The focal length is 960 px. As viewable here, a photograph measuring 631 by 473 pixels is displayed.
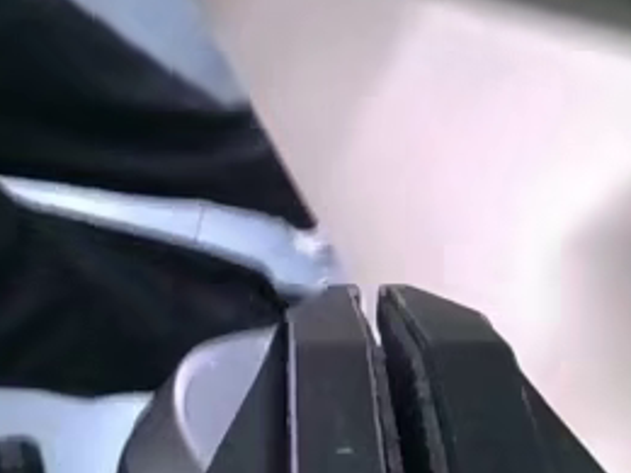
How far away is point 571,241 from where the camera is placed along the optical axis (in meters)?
0.150

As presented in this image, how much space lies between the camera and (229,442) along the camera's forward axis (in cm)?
7.2

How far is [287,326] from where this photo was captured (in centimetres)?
8.1

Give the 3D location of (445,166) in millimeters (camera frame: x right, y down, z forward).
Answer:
(23, -12, 171)

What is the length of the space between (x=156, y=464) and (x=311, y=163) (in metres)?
0.211

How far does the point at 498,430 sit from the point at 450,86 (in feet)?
0.370

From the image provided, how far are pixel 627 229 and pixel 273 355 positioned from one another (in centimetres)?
8.1

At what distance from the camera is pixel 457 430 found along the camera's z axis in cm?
7.0

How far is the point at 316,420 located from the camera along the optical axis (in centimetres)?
7.0

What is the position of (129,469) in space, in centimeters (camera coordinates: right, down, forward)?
(-7.4, 9.4, 38.2)

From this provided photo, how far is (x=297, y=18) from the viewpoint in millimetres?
211

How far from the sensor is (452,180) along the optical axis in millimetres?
169

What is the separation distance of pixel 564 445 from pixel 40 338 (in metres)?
0.758

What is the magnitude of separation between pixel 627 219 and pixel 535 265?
16 millimetres

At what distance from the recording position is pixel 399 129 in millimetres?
181

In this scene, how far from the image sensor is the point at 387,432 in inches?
2.83

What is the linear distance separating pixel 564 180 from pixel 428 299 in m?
0.072

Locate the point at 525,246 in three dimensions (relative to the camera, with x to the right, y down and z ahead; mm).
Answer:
(33, 2, 156)
